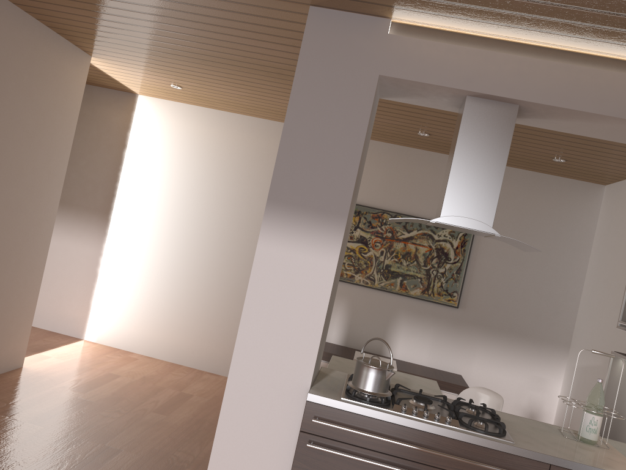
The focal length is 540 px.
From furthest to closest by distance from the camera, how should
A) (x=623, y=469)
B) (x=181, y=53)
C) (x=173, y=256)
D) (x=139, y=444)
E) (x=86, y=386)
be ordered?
(x=173, y=256), (x=86, y=386), (x=181, y=53), (x=139, y=444), (x=623, y=469)

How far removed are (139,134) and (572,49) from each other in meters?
4.54

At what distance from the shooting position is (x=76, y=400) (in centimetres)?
414

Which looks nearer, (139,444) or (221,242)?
(139,444)

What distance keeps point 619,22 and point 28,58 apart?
3707 mm

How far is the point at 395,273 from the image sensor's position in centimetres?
542

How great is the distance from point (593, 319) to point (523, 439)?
9.08 feet

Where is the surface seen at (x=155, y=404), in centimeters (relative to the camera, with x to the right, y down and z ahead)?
(-128, 138, 441)

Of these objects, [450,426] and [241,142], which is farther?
[241,142]

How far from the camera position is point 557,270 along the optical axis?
5252 millimetres

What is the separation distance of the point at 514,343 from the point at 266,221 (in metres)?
3.62

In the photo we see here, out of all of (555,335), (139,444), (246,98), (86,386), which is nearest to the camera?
(139,444)

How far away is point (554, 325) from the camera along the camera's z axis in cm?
524

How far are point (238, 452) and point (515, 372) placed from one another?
3.55 m

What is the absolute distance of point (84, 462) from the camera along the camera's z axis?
127 inches

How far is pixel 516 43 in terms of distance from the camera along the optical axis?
253 cm

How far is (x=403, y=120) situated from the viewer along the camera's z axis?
4432mm

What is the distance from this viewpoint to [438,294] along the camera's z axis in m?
5.37

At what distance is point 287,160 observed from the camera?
103 inches

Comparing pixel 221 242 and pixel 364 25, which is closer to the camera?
pixel 364 25

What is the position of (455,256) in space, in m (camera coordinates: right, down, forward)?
(1.41, 0.21, 5.36)

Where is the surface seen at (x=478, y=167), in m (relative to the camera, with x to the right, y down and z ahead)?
(0.79, -0.32, 2.58)

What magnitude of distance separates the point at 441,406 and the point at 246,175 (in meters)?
3.63
